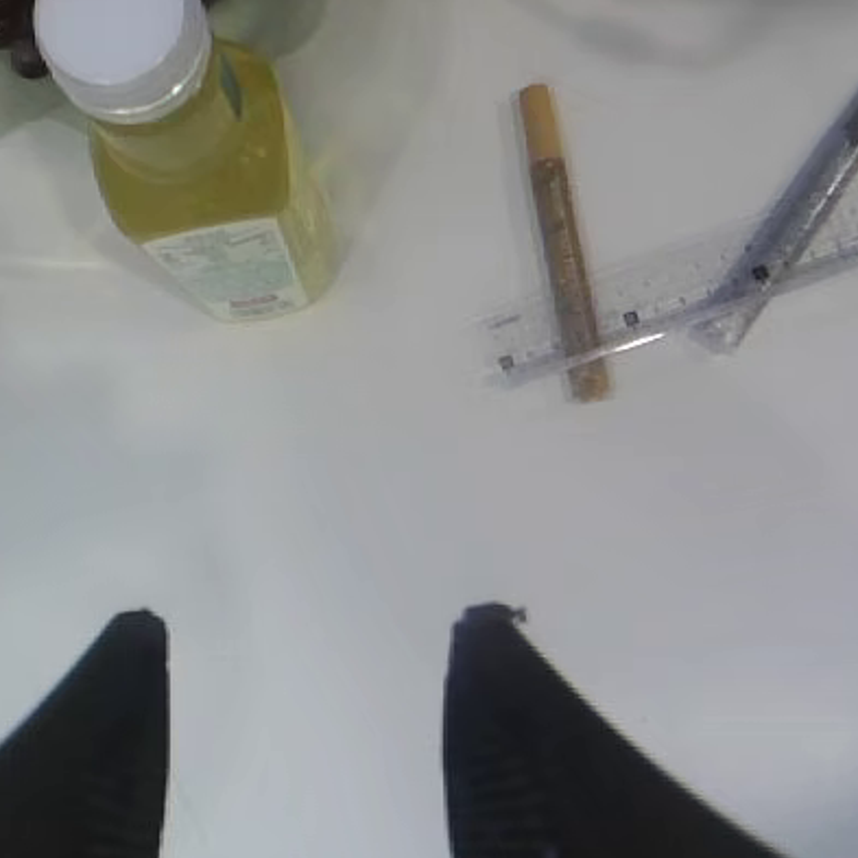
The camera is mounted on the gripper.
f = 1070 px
Prompt: Relative to where the hand is now, is the bottle @ (204,180) left or right? Tell me briefly.
Response: Confirmed: left.

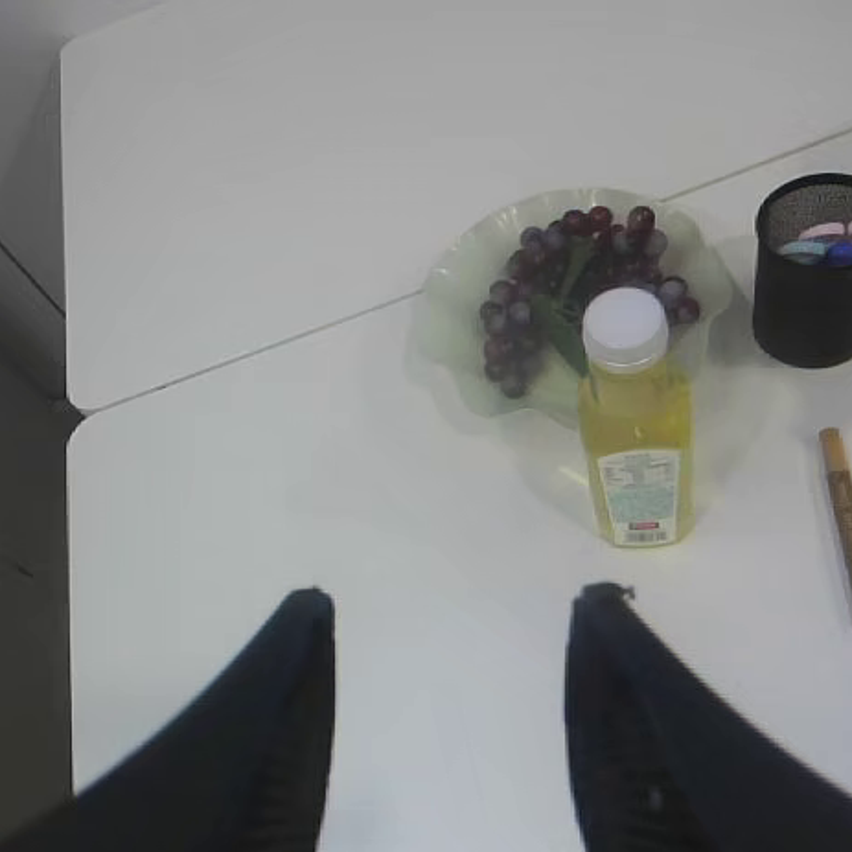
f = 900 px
Prompt: Relative to where the hand is now, is the bottle @ (637,396) left or right? Tell me briefly.
Response: Confirmed: right.

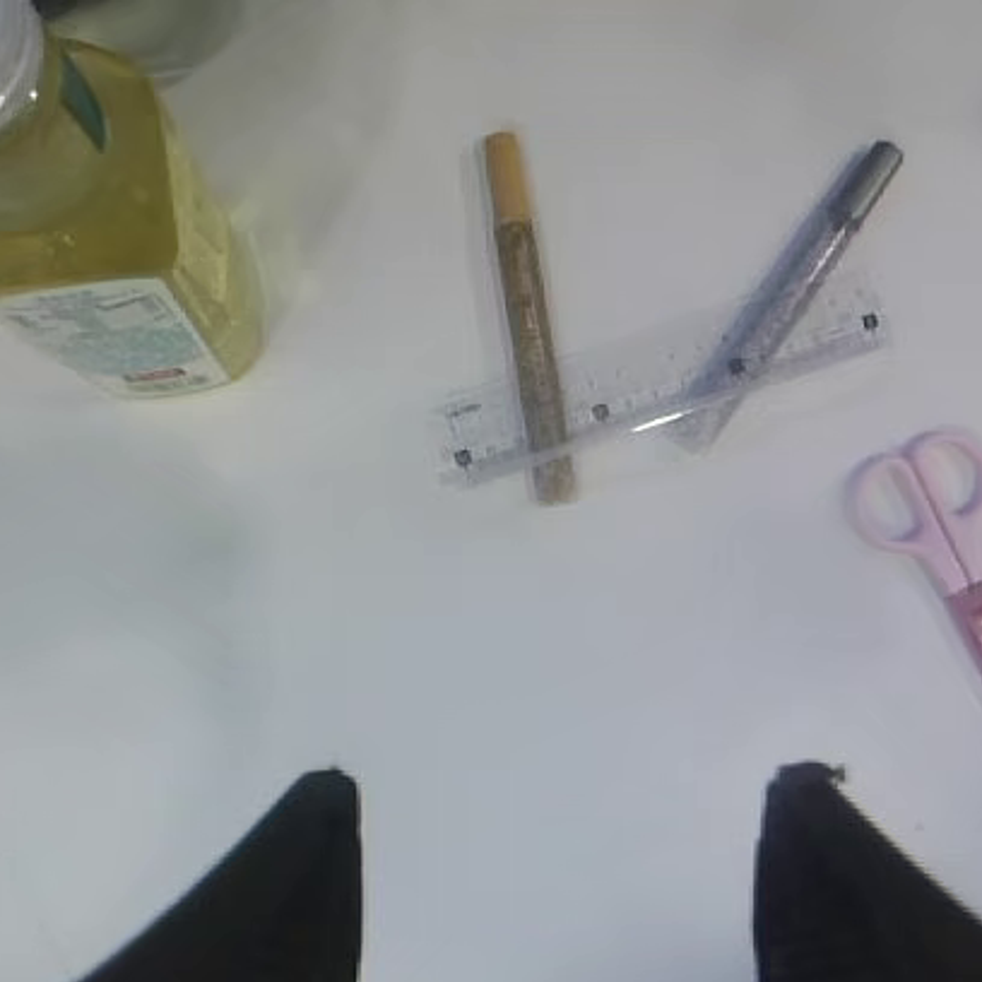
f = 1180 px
Prompt: Relative to where the hand is now, is the bottle @ (61,203) left or right? Tell me briefly.
Response: Confirmed: left.

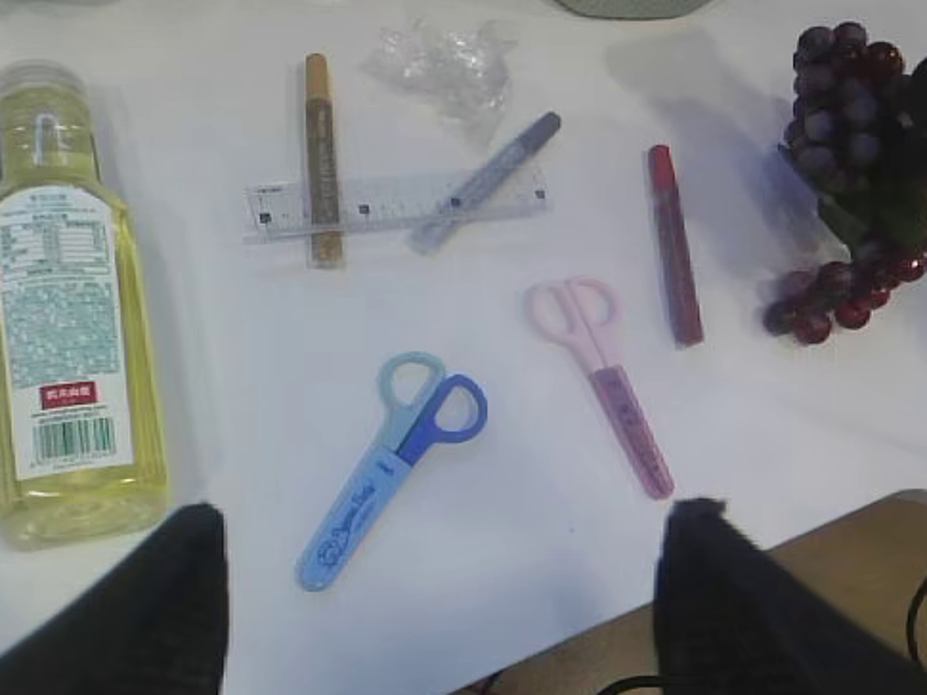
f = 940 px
Prompt: Relative to where the hand is now, is the bottle @ (71,398) left or right? Tell me briefly.
Response: Confirmed: left.

